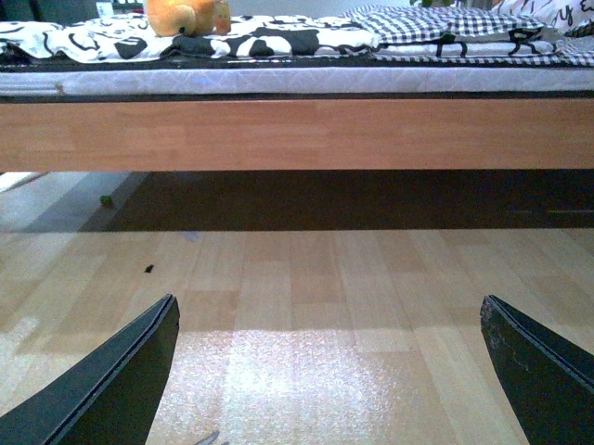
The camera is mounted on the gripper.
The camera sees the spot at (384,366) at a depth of 74 cm.
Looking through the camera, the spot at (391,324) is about 84 cm away.
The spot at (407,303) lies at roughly 90 cm from the camera.
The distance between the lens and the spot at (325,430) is 62 cm.
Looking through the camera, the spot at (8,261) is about 103 cm away.
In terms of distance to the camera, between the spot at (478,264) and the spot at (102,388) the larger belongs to the spot at (478,264).
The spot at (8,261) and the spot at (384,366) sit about 105 cm from each other.
